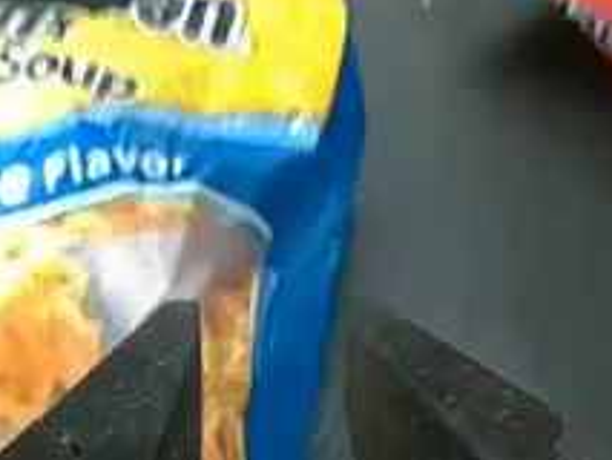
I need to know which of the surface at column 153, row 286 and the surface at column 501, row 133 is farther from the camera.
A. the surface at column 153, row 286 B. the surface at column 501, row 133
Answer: B
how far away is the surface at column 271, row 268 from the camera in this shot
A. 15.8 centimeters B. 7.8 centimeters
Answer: A
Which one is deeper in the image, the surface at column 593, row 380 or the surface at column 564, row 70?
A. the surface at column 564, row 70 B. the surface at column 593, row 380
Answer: A
